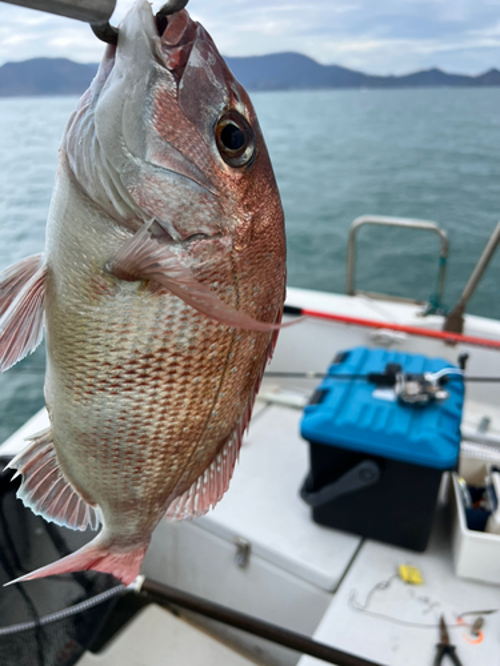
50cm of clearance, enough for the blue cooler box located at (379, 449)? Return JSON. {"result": true}
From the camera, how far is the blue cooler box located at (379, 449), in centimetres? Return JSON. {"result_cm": 160.9}
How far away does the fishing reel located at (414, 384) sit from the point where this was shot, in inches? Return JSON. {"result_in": 67.6}
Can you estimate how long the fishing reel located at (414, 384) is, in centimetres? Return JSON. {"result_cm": 16.4}
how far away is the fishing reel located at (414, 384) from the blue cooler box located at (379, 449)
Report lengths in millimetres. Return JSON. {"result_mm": 187}
